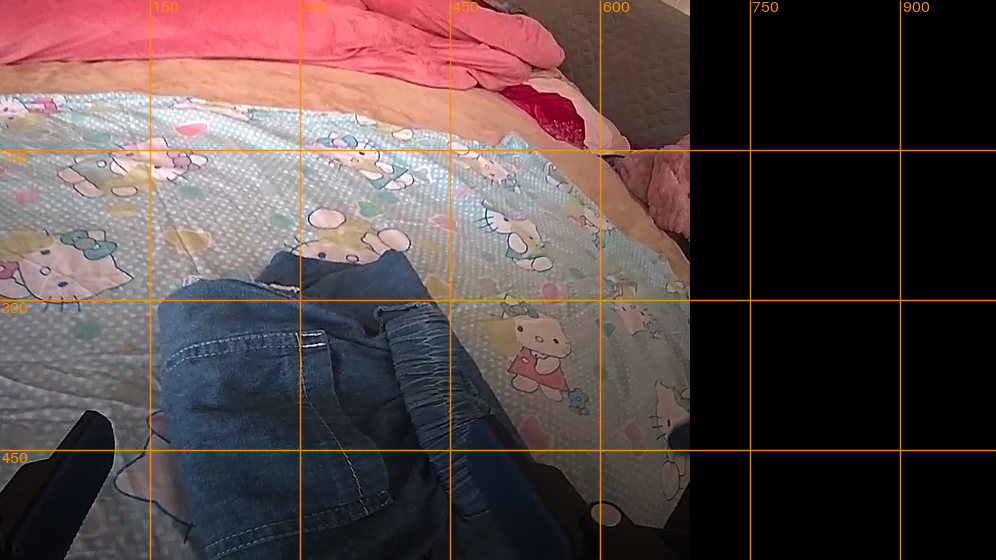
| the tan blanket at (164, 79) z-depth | 52cm |
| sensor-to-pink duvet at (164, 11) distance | 57cm |
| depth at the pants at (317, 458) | 16cm |
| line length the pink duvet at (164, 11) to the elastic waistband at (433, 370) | 67cm |
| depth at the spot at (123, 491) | 17cm |
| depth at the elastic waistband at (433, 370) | 21cm |
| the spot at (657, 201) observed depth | 82cm |
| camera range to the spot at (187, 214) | 33cm |
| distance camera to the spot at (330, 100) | 62cm |
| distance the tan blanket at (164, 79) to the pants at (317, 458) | 55cm |
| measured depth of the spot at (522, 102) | 114cm |
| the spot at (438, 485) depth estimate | 18cm |
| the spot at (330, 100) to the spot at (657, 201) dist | 76cm |
